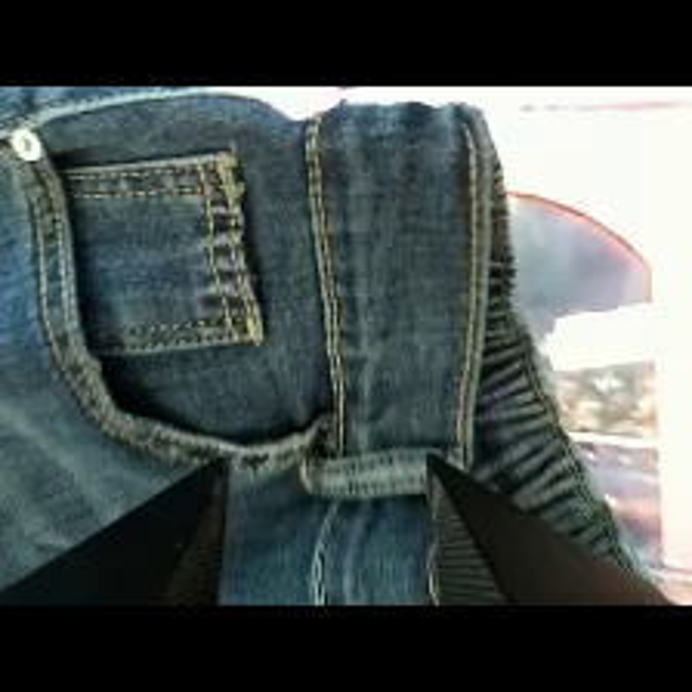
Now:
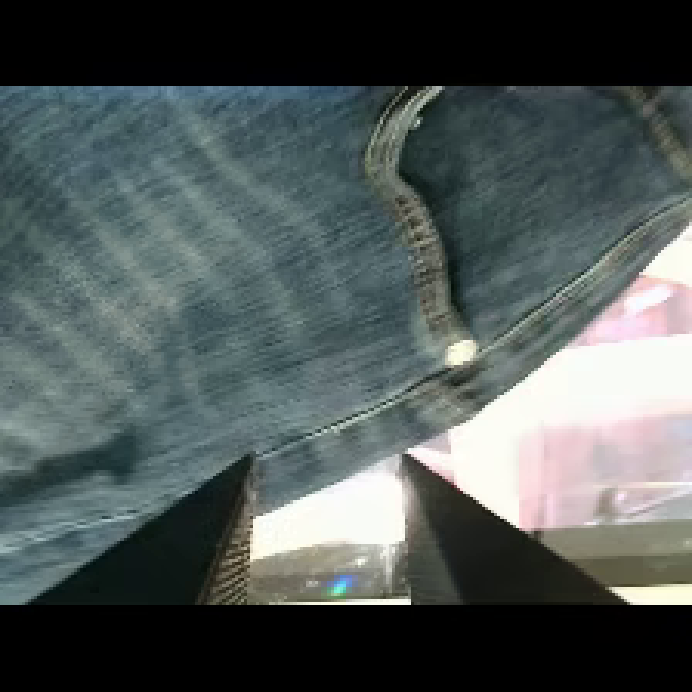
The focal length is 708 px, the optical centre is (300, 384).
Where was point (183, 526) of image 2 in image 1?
on the gripper
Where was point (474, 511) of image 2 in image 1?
on the gripper
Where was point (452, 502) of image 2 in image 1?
on the gripper
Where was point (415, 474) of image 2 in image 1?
on the gripper
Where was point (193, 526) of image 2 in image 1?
on the gripper
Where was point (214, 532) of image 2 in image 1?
on the gripper
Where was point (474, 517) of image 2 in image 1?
on the gripper
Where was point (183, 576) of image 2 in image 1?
on the gripper
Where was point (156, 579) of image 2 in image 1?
on the gripper
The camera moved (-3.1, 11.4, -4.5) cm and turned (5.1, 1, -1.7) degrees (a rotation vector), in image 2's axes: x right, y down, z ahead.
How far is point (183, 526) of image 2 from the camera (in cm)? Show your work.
Match in image 1: it moves with the camera, so can't triangulate
Estimated depth ≈ 12.7 cm
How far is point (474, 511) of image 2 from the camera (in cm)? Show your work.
Match in image 1: it moves with the camera, so can't triangulate
Estimated depth ≈ 12.9 cm
